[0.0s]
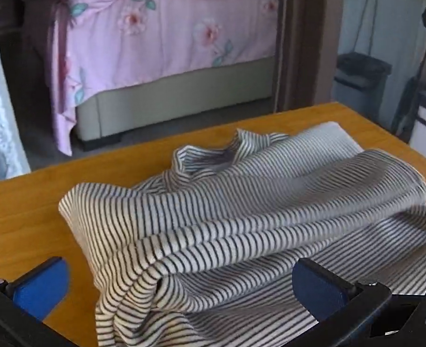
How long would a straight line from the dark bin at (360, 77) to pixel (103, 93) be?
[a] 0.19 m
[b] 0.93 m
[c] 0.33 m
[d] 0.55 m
b
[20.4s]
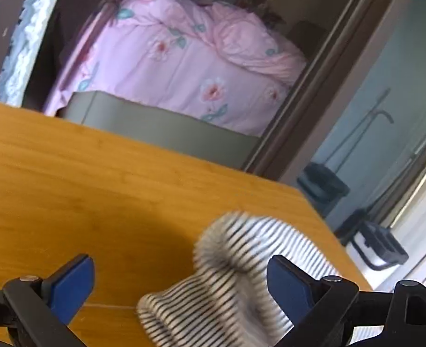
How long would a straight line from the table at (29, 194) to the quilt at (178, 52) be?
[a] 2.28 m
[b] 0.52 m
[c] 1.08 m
c
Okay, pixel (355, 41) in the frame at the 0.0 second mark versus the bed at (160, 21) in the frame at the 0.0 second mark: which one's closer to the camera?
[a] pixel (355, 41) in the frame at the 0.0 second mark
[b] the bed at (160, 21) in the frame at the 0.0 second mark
b
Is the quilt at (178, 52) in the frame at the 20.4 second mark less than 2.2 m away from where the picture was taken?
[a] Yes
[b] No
a
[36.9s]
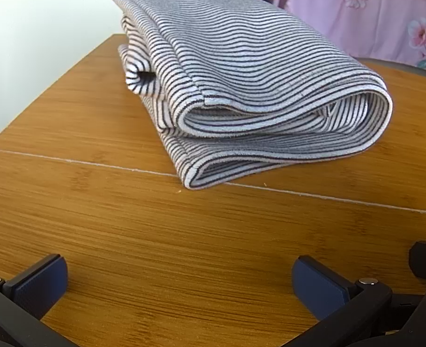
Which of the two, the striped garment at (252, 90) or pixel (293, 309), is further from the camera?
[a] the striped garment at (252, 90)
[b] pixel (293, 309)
a
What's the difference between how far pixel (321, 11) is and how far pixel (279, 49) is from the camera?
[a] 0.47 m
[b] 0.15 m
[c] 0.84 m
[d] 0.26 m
c
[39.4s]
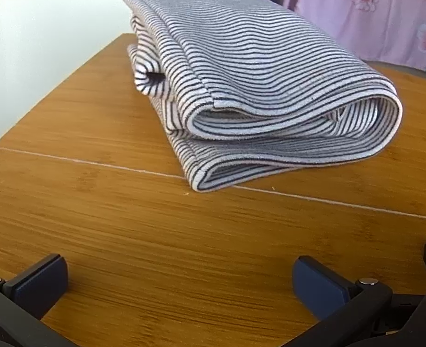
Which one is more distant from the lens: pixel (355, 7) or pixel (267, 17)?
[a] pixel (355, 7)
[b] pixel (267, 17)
a
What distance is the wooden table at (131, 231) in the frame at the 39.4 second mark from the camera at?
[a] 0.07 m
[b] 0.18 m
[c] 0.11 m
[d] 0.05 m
b
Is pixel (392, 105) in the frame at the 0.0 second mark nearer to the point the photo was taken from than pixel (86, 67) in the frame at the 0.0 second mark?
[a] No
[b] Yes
a
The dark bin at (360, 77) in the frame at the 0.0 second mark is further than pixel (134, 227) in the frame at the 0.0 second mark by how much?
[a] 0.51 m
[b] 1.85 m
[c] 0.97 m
c
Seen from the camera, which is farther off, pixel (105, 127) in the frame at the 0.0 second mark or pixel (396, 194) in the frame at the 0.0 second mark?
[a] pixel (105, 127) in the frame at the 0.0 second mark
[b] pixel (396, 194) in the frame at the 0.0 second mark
a
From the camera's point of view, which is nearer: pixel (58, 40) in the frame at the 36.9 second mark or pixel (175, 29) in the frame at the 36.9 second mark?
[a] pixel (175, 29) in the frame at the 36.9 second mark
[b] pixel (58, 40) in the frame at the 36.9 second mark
a
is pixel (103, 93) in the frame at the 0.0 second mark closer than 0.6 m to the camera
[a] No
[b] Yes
a
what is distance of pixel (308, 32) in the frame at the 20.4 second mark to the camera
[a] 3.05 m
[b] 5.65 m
a
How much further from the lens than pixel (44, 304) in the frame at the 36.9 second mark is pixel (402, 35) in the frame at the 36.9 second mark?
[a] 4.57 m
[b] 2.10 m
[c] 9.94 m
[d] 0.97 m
d
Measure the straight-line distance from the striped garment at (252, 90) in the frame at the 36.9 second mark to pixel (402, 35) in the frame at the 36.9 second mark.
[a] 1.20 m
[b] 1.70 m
a
